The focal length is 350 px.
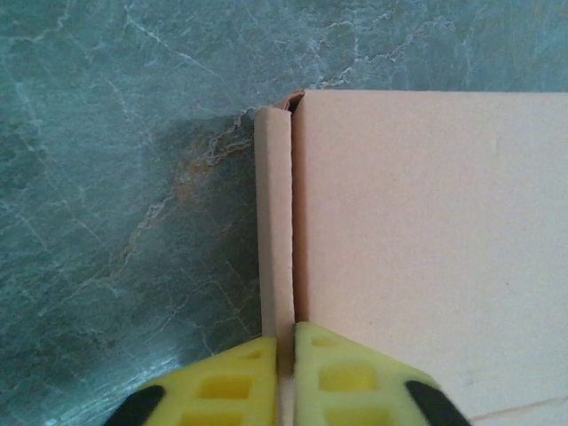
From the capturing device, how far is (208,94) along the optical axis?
108 mm

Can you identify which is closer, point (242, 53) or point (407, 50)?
point (242, 53)

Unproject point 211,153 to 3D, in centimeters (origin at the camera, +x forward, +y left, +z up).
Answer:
(11.1, 2.2, 1.9)

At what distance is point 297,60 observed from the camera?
13.1 cm

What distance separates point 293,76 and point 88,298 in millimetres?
100

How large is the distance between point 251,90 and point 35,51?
61 millimetres

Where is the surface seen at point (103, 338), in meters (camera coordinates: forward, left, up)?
(0.095, 0.048, -0.034)

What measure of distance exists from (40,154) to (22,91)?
0.01m

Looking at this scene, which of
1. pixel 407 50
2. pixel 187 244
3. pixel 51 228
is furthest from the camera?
pixel 407 50

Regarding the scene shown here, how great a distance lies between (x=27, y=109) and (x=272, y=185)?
0.203 feet

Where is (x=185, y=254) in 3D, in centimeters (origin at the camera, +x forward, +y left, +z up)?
(10.9, 2.9, -1.3)

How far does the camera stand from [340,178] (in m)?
0.11

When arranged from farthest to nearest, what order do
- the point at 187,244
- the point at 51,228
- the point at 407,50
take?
the point at 407,50 > the point at 187,244 > the point at 51,228

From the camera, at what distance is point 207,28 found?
10.6 centimetres

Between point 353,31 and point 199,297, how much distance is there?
12.6cm

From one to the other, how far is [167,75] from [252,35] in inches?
1.39

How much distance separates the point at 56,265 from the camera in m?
0.09

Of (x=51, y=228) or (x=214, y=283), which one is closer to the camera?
(x=51, y=228)

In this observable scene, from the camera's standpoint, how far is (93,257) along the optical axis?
91 mm

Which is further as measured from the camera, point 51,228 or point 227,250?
point 227,250

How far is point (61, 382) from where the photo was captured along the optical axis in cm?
8.9

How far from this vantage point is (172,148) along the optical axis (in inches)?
4.04

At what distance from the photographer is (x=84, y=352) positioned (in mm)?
92
